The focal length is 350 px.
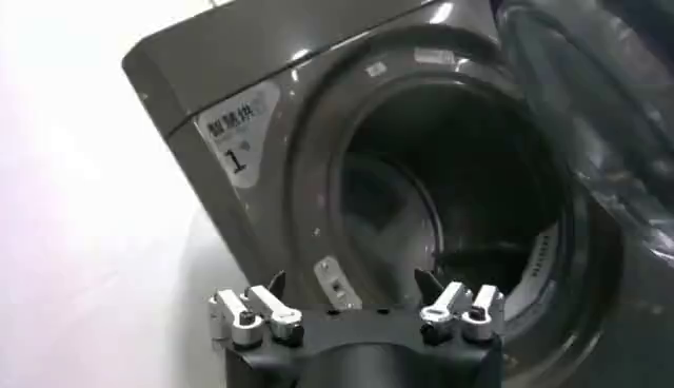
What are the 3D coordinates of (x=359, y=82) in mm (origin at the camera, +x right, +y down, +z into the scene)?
(35, -188, 567)

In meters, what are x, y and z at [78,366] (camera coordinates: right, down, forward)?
(-0.787, 0.508, 1.046)

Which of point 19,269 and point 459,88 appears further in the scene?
point 19,269

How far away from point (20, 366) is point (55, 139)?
69.9cm

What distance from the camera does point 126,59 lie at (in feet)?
1.662

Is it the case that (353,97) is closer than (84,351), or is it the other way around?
(353,97)

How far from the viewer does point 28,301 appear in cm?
104.8

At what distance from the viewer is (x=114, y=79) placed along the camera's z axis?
4.075 ft

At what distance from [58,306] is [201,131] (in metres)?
0.984

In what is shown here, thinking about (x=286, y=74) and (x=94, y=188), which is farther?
(x=94, y=188)

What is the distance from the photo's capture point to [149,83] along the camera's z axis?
0.500m

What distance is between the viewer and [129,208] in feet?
3.845

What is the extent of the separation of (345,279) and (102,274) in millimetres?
998

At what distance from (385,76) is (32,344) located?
1260 mm

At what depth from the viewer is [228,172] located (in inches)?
18.86

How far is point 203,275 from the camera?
3.915ft

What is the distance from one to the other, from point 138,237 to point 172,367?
1.429 ft

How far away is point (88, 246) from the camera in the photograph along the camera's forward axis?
1117mm

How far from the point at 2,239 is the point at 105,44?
73.4 cm

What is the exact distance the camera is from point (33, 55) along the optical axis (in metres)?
1.183

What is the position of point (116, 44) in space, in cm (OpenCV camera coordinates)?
(-81.2, -56.3, 126.3)
